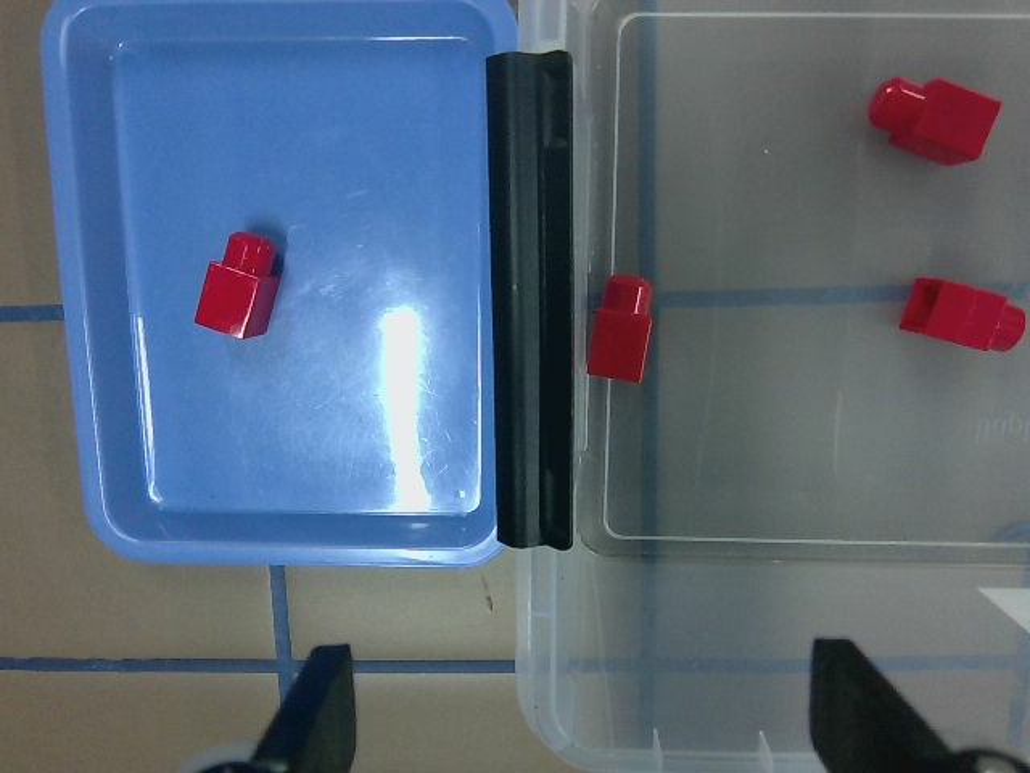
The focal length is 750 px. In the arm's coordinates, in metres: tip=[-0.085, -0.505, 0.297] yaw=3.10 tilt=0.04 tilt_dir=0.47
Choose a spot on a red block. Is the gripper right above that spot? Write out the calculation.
Red block: at (942, 119)
Going straight down, the gripper lands at: (565, 502)
Offset right in the picture ≈ 0.197 m
Offset up in the picture ≈ 0.161 m
Picture right, in the arm's axes = (cos(yaw), sin(yaw)) = (cos(3.10), sin(3.10)) = (-0.999, 0.042)
Picture up, in the arm's axes = (-sin(yaw), cos(yaw)) = (-0.042, -0.999)
Move = offset right × picture right + offset up × picture up = 0.197 × (-0.999, 0.042) + 0.161 × (-0.042, -0.999) = (-0.204, -0.153) m
Target = tip + move = (-0.085, -0.505) + (-0.204, -0.153) = (-0.289, -0.658) m
Distance to move = √((-0.204)² + (-0.153)²) = 0.255 m
Lined up (within 0.02 m)? 0.255 ≥ 0.02, so no
